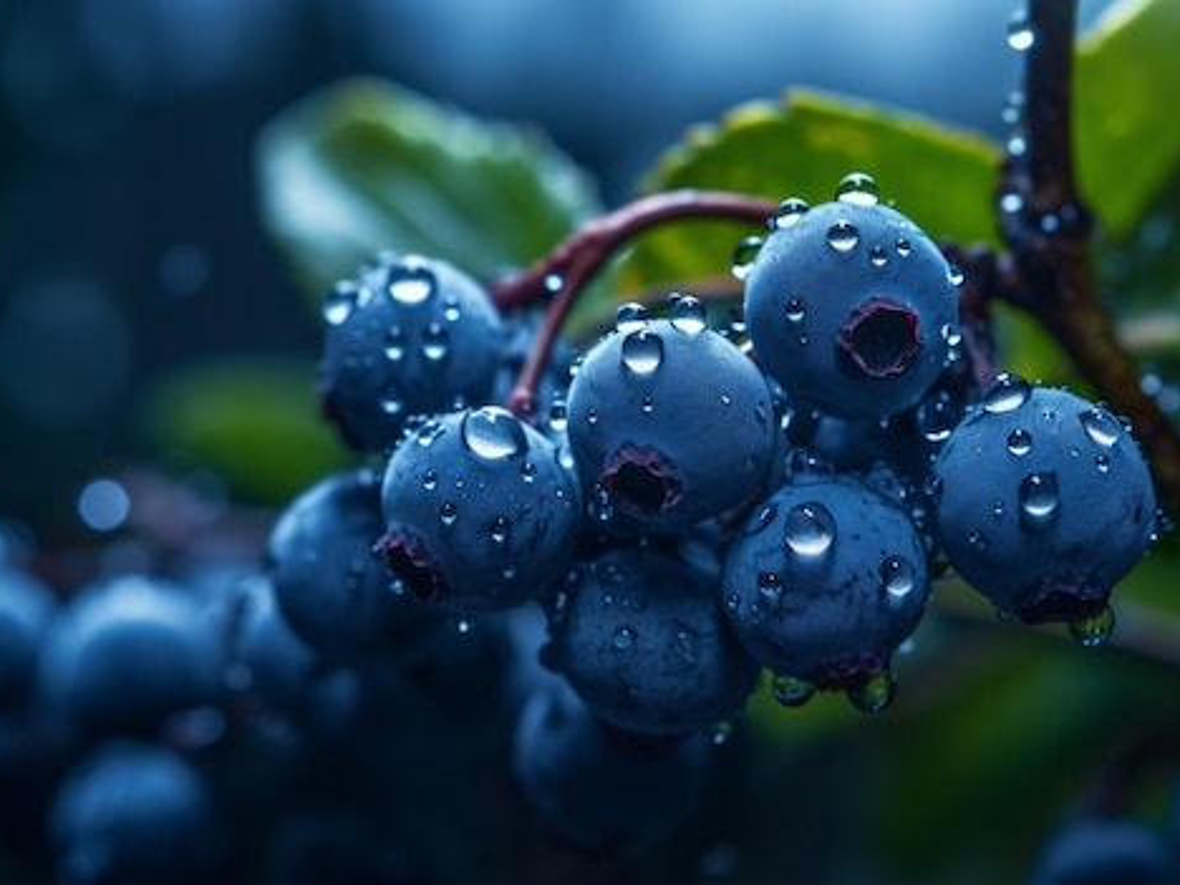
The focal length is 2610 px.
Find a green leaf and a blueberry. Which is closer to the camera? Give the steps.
Green leaf: pixel (813, 172), depth ~ 19.3 cm
Blueberry: pixel (1042, 503), depth ~ 15.2 cm
Depths: 15.2 < 19.3
Closer: blueberry
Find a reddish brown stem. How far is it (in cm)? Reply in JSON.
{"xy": [591, 258], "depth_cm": 17.3}
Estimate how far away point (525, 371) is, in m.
0.167
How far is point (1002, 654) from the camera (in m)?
0.257
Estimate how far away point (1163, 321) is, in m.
0.206
